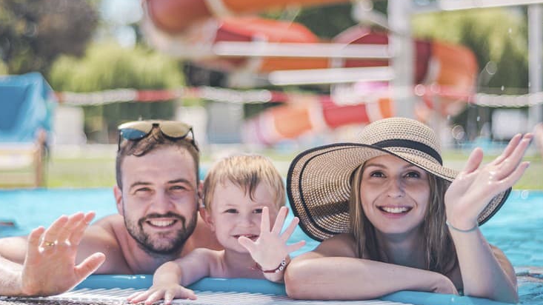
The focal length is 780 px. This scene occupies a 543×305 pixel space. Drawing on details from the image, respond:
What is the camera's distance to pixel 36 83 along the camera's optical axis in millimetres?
11343

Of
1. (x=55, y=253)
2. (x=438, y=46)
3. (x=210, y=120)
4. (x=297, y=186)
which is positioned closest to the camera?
(x=55, y=253)

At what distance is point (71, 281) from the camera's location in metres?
2.55

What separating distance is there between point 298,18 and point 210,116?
640 cm

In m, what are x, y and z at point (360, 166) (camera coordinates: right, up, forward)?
(0.32, -0.05, 2.80)

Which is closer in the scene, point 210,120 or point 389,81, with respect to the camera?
point 389,81

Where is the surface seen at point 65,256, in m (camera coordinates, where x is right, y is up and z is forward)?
(-0.65, -0.33, 2.47)

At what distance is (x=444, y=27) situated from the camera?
29.4 m

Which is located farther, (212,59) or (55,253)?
(212,59)

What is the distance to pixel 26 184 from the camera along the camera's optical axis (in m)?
10.2

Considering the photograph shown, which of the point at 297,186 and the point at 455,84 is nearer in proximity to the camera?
the point at 297,186

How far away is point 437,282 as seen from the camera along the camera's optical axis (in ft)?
8.66

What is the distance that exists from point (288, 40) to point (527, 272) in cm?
1130

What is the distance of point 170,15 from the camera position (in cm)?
749

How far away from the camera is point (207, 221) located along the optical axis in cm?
304

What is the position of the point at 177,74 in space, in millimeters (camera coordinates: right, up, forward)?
(-4232, 3516, 34860)

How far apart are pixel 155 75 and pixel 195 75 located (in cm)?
394

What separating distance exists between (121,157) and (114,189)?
0.46ft

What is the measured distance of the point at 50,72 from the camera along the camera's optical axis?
1541 inches

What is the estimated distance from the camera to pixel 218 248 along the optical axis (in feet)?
11.0

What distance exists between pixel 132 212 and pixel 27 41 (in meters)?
40.0

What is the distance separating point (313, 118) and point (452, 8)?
29.3 ft

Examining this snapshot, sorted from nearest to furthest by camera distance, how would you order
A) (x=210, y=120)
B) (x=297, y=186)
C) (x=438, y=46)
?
(x=297, y=186)
(x=438, y=46)
(x=210, y=120)
